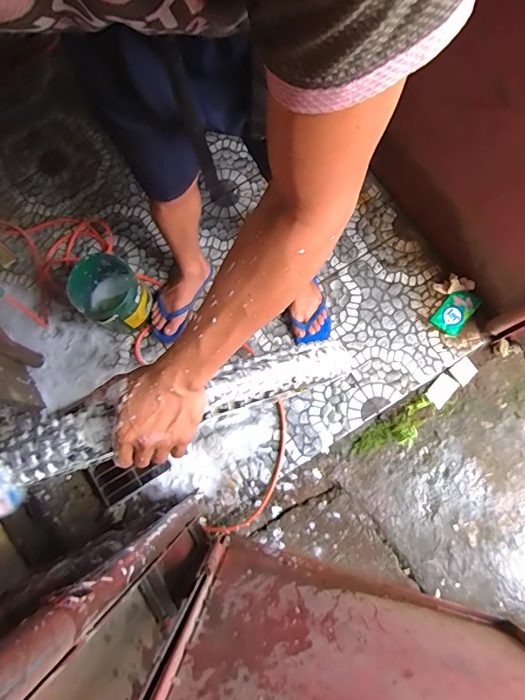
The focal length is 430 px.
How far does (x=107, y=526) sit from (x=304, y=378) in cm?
79.4

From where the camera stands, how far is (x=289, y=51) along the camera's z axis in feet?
0.715

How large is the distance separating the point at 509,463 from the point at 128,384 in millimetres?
1095

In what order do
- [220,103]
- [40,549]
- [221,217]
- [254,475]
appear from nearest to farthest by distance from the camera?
[220,103] < [40,549] < [254,475] < [221,217]

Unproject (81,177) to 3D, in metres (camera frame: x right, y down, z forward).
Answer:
(-0.550, -0.524, 1.295)

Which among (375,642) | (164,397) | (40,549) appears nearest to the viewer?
(164,397)

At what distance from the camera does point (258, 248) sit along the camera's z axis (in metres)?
0.372

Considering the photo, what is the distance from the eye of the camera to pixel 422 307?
3.950 ft

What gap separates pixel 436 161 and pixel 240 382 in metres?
0.811

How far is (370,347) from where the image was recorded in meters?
1.192

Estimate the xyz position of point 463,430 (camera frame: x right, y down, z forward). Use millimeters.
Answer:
(548, 219, 1163)

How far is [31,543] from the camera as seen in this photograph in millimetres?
938

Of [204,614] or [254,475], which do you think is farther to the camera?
[254,475]

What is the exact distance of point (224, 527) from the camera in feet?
3.725

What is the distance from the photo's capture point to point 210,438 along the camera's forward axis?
115.6 centimetres

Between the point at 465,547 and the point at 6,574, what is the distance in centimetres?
105.4

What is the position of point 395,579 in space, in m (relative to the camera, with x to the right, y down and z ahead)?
(0.337, 0.584, 1.086)

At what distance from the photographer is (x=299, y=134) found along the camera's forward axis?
262 mm

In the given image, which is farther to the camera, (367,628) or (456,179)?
(456,179)

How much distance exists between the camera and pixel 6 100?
4.546ft

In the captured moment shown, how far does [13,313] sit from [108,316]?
0.403 meters

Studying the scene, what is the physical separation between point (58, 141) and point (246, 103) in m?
1.071

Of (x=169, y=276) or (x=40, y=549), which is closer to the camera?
(x=40, y=549)
